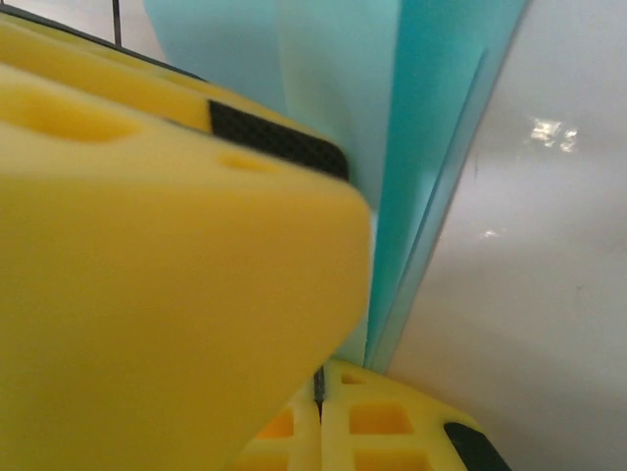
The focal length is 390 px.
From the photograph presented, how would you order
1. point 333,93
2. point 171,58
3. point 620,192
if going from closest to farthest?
point 620,192 < point 333,93 < point 171,58

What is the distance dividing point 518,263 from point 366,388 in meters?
0.036

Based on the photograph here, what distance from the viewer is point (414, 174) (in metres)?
0.067

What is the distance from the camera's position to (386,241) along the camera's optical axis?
7.3 cm

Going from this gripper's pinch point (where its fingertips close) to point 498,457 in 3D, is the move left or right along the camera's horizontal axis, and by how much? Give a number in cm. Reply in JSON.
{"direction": "right", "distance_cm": 2.4}

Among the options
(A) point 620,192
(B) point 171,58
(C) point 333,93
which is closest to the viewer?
(A) point 620,192

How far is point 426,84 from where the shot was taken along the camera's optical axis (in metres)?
0.061

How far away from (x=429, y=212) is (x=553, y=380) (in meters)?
0.033

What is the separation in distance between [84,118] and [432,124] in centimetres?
4.9

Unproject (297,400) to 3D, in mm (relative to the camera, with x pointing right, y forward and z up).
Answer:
(-3, 71, -29)

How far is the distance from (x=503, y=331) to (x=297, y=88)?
0.195 ft

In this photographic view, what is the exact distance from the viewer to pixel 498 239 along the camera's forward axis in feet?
0.202

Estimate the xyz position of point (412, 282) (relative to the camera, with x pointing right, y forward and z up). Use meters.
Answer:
(0.019, 0.073, -0.008)

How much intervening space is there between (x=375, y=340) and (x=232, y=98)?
55 mm

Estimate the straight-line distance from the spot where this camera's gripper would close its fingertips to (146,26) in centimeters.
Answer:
10.6

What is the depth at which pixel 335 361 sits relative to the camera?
0.088m

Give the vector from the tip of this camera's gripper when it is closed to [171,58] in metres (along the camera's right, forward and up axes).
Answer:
(-0.040, 0.010, 0.083)

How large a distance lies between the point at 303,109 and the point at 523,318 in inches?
2.19

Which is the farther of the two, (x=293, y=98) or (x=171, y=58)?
(x=171, y=58)

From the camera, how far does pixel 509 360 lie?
2.55 inches

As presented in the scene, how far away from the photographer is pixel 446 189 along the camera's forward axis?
0.065 meters

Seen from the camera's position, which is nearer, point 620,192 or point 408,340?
point 620,192

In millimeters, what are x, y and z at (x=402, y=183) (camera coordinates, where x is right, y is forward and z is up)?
(16, 68, 10)

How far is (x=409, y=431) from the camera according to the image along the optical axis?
0.208 ft

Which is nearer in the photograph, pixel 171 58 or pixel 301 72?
pixel 301 72

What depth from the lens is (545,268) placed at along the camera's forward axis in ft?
0.191
